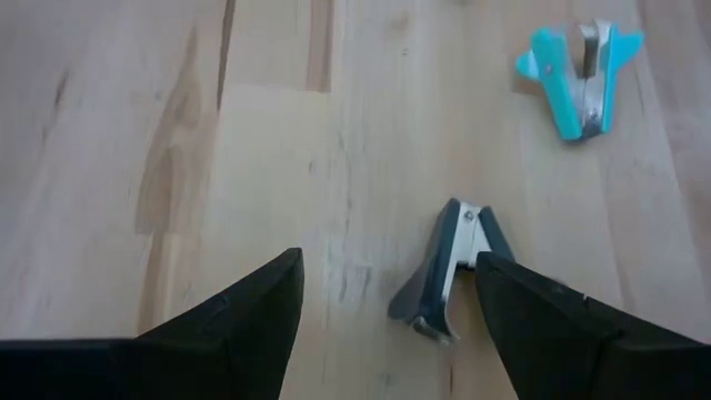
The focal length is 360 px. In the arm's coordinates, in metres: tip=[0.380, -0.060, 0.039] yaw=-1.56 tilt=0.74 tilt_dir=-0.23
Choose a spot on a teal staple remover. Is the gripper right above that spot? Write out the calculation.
Teal staple remover: pixel (579, 83)
Spot straight below the gripper: (370, 281)
Gap right in the picture ≈ 0.095 m
Gap up in the picture ≈ 0.088 m
Picture right, in the arm's axes = (cos(yaw), sin(yaw)) = (cos(-1.56), sin(-1.56)) = (0.011, -1.000)
Picture up, in the arm's axes = (-sin(yaw), cos(yaw)) = (1.000, 0.011)
Move = gap right · picture right + gap up · picture up = 0.095 · (0.011, -1.000) + 0.088 · (1.000, 0.011) = (0.089, -0.094) m
Goal = tip + move = (0.380, -0.060) + (0.089, -0.094) = (0.469, -0.154) m
Distance to move = √(0.089² + (-0.094)²) = 0.129 m
Lined up (within 0.02 m)? 0.129 ≥ 0.02, so no
